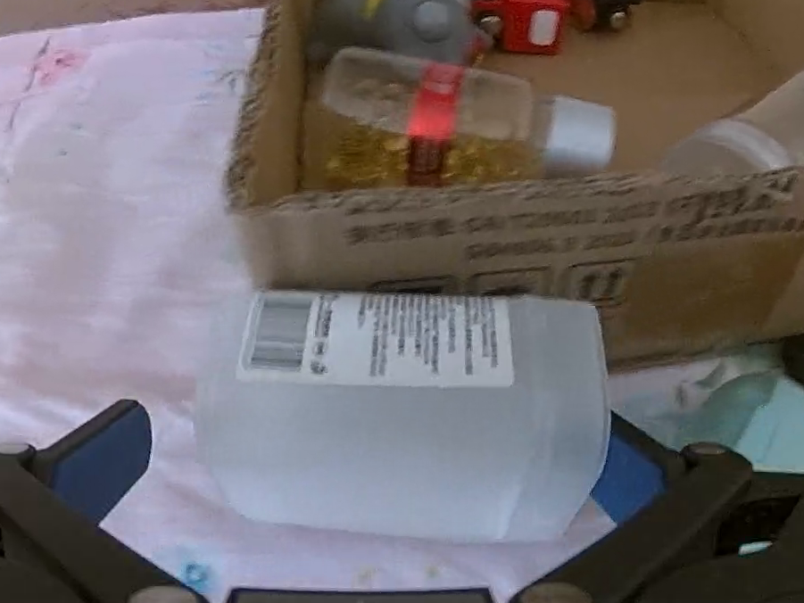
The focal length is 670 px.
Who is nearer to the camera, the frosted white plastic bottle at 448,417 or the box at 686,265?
the frosted white plastic bottle
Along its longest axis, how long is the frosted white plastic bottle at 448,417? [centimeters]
7.7 cm
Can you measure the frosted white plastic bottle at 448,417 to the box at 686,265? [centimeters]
8.4 cm
